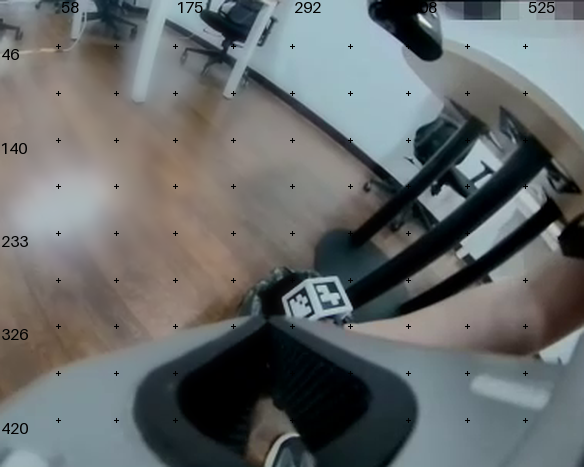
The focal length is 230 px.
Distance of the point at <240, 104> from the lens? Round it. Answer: 1.4 meters
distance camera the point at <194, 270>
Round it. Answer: 0.6 meters
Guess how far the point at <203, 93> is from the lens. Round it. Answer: 1.2 meters
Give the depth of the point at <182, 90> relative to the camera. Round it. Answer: 1.1 meters
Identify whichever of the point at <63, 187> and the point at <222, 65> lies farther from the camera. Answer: The point at <222, 65>
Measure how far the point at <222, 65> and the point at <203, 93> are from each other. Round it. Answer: 0.9 meters
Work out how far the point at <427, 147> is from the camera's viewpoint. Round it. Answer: 1.3 meters
